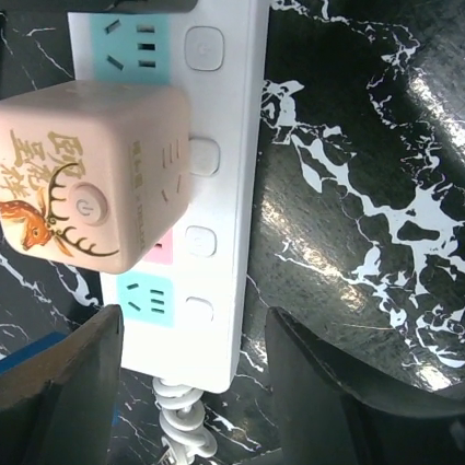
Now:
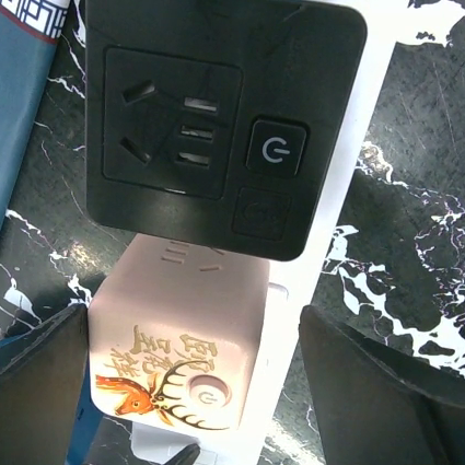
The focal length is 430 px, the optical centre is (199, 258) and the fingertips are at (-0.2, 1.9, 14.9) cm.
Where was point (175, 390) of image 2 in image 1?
[61, 207]
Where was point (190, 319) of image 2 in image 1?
[56, 116]
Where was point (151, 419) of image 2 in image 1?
[53, 251]
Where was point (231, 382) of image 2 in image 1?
[103, 186]
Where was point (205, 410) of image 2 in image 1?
[92, 230]
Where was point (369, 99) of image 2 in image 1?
out of view
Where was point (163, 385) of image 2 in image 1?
[50, 203]
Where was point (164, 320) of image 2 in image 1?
[34, 118]
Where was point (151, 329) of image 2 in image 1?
[24, 132]
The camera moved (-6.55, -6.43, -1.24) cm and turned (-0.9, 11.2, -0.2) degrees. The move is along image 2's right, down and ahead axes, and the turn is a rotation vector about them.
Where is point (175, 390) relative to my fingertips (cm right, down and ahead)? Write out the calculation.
In image 1: (61, 207)
Lens distortion: small
Without the rotation = (61, 207) rotated by (0.9, -11.2, 0.2) degrees = (-39, 195)
Parallax in x = -39 - 175 = -214 px
Pixels from centre = -39 - 199 = -238 px
Depth = (focal length × move right - pixels from centre × move ahead) / parallax = (430 × (-6.55) - (-238) × (-1.24)) / (-214) = (-2816.5 - 295.12) / (-214) = -3111.62 / (-214) = 14.5 cm
Right of the camera = (x - centre x) × depth / focal length = (175 - 199) × 14.5 / 430 = -0.8 cm
Down from the camera = (y - centre y) × depth / focal length = (390 - 258) × 14.5 / 430 = 4.5 cm
Offset = (right, down, depth) - fingertips = (-0.8, 4.5, 14.5) - (-0.2, 1.9, 14.9) = (-0.6, 2.6, -0.4) cm
Would closing now pinch that exact spot? maybe
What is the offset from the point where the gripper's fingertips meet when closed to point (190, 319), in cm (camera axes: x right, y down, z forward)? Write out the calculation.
In image 1: (56, 116)
Lens distortion: small
Without the rotation = (56, 116) rotated by (0.9, -11.2, 0.2) degrees = (-46, 94)
Parallax in x = -46 - 190 = -236 px
Pixels from centre = -46 - 199 = -245 px
Depth = (focal length × move right - pixels from centre × move ahead) / parallax = (430 × (-6.55) - (-245) × (-1.24)) / (-236) = (-2816.5 - 303.8) / (-236) = -3120.3 / (-236) = 13.2 cm
Right of the camera = (x - centre x) × depth / focal length = (190 - 199) × 13.2 / 430 = -0.3 cm
Down from the camera = (y - centre y) × depth / focal length = (319 - 258) × 13.2 / 430 = 1.9 cm
Offset = (right, down, depth) - fingertips = (-0.3, 1.9, 13.2) - (-0.2, 1.9, 14.9) = (-0.1, 0.0, -1.7) cm
Would closing now pinch that exact spot? maybe
